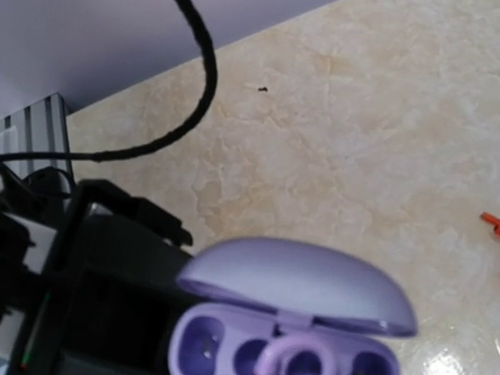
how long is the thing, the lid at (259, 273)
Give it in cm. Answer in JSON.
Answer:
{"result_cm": 5.4}
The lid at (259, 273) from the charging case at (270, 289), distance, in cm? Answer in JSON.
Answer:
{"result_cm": 0.5}
